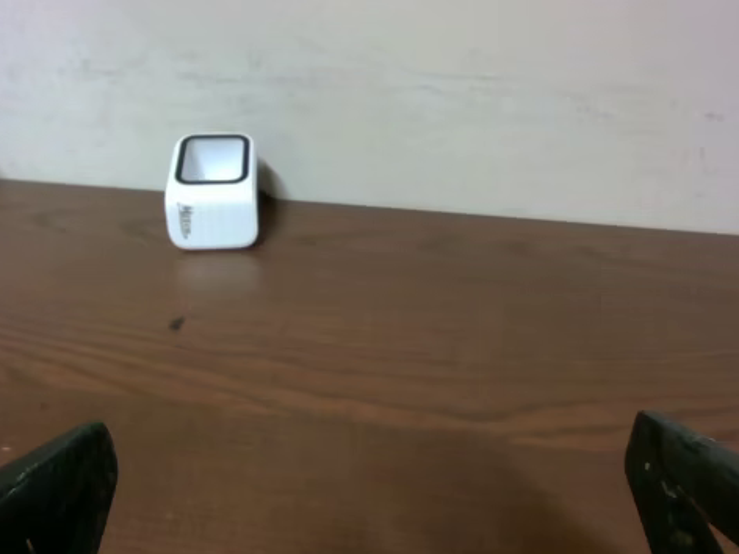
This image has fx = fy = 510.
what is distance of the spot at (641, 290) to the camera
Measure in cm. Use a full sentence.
The spot at (641, 290) is at a depth of 46 centimeters.

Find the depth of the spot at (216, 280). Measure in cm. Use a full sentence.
The distance between the lens and the spot at (216, 280) is 46 centimeters.

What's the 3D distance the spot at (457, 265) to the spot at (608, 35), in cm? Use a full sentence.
Measured in 3D, the distance from the spot at (457, 265) to the spot at (608, 35) is 27 centimeters.

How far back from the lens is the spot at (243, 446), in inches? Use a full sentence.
The camera sees the spot at (243, 446) at a depth of 12 inches.

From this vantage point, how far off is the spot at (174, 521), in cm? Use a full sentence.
In this image, the depth of the spot at (174, 521) is roughly 26 centimeters.

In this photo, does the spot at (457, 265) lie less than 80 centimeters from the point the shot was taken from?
Yep

